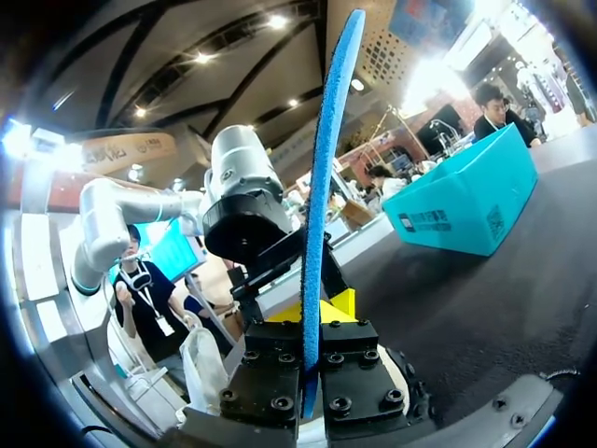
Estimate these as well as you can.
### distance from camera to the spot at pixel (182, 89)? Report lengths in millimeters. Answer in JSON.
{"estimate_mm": 3182}

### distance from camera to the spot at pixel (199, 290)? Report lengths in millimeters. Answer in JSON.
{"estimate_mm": 1302}

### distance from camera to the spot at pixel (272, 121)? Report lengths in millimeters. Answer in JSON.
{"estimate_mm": 6242}

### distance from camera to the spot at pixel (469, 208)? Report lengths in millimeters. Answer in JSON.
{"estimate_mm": 219}

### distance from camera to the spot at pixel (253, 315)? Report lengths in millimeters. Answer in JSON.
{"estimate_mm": 202}

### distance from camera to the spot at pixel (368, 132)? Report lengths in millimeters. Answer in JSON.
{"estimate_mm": 5948}

